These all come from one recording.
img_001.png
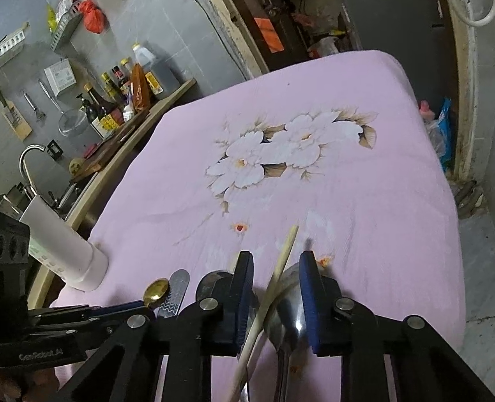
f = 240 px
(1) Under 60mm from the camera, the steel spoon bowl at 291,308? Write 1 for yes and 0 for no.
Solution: 0
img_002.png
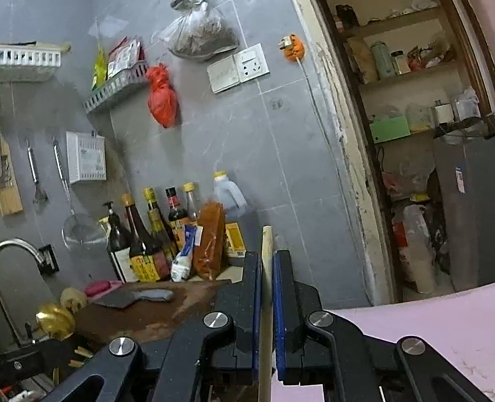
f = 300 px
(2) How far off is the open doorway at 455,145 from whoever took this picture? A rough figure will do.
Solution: 906mm
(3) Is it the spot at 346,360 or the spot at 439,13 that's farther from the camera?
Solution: the spot at 439,13
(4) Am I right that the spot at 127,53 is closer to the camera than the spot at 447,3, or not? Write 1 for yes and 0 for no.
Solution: 1
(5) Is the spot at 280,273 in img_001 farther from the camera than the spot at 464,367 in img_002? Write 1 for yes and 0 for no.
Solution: 0
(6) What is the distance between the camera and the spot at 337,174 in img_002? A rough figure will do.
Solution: 716mm
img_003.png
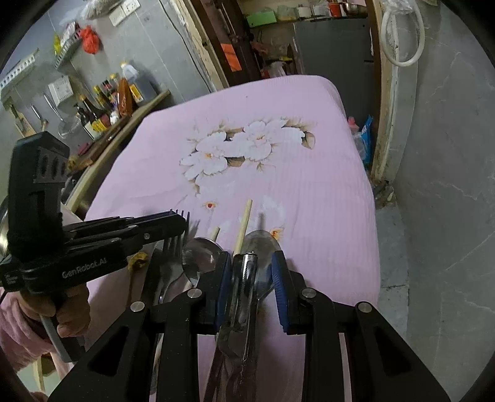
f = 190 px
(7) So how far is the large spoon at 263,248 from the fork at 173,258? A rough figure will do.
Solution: 88mm
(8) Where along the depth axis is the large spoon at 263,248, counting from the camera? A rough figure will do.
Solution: 136mm
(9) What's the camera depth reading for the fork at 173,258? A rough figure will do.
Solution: 165mm
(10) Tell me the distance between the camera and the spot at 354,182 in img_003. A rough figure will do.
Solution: 154mm
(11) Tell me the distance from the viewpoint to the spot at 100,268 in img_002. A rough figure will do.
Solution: 856mm
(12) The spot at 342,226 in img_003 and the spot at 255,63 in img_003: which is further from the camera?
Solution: the spot at 255,63 in img_003
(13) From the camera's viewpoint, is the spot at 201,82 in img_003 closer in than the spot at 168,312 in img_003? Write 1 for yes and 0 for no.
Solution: 0
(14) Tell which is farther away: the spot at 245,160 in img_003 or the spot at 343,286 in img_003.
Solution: the spot at 245,160 in img_003
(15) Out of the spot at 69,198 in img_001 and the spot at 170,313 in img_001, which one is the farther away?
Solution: the spot at 69,198 in img_001
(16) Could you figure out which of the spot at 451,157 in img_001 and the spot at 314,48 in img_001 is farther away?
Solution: the spot at 314,48 in img_001
